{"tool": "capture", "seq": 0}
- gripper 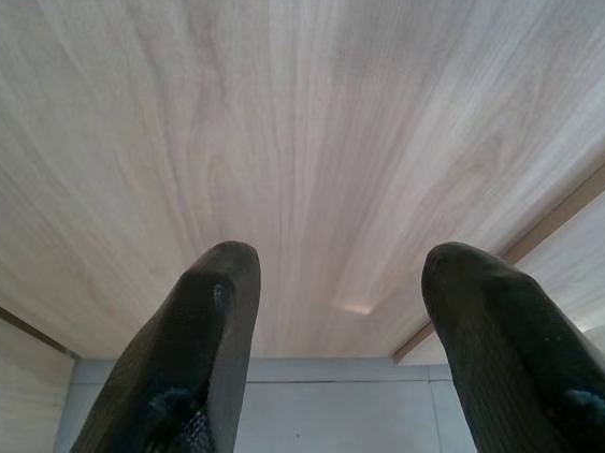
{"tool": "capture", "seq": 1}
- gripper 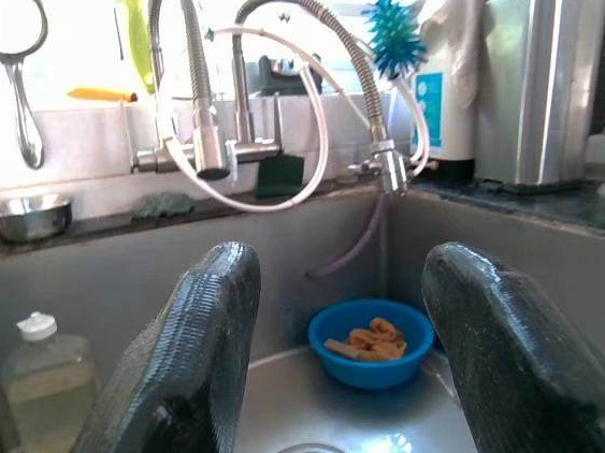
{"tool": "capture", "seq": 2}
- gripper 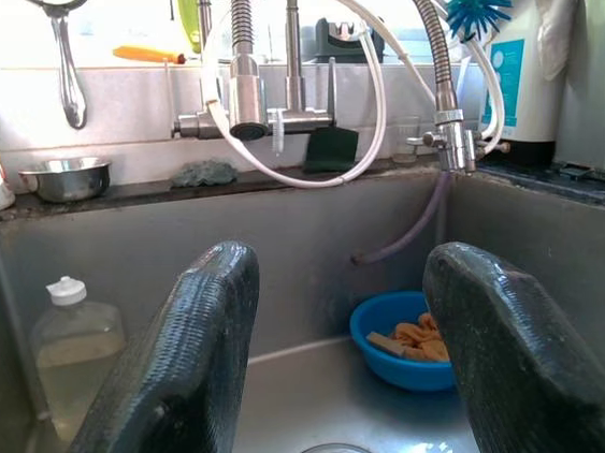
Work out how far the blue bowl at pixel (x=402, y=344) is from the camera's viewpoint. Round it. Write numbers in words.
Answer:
Fifty-two centimetres
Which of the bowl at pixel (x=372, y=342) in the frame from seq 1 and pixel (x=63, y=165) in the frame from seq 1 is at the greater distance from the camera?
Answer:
The bowl at pixel (x=372, y=342) in the frame from seq 1
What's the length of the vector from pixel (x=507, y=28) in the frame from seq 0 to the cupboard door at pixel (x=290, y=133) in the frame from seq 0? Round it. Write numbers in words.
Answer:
Eleven centimetres
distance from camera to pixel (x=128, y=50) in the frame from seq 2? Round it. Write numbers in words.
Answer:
Fifty centimetres
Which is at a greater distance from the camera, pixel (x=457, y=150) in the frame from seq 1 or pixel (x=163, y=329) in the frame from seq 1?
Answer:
Pixel (x=457, y=150) in the frame from seq 1
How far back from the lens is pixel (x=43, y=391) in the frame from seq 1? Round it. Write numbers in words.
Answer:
Forty-two centimetres
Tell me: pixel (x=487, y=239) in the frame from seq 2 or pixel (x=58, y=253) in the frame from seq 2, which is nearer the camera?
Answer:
Pixel (x=58, y=253) in the frame from seq 2
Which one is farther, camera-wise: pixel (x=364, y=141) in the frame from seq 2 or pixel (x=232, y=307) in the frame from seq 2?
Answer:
Pixel (x=364, y=141) in the frame from seq 2
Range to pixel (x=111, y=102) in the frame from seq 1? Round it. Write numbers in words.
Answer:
Fifty-two centimetres
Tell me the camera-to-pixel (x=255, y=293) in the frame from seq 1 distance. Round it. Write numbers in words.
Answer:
Ten centimetres
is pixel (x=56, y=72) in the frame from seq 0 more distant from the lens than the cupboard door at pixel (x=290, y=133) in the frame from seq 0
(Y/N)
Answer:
N
